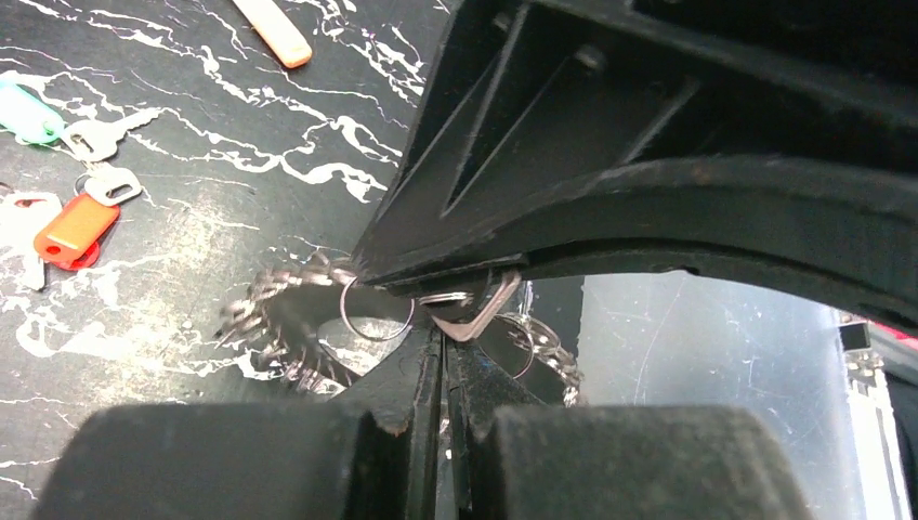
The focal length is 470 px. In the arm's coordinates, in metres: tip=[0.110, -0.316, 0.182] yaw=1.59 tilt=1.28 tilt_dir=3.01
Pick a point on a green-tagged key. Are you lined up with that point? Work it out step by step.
Green-tagged key: pixel (29, 119)
Going straight down, the gripper lands at: (443, 320)
Gap right in the picture ≈ -0.180 m
Gap up in the picture ≈ 0.130 m
Picture right, in the arm's axes = (cos(yaw), sin(yaw)) = (cos(1.59), sin(1.59)) = (-0.019, 1.000)
Picture up, in the arm's axes = (-sin(yaw), cos(yaw)) = (-1.000, -0.019)
Move = gap right · picture right + gap up · picture up = -0.180 · (-0.019, 1.000) + 0.130 · (-1.000, -0.019) = (-0.127, -0.182) m
Target = tip + move = (0.110, -0.316) + (-0.127, -0.182) = (-0.017, -0.498) m
Distance to move = √((-0.127)² + (-0.182)²) = 0.222 m
Lined up (within 0.02 m)? 0.222 ≥ 0.02, so no
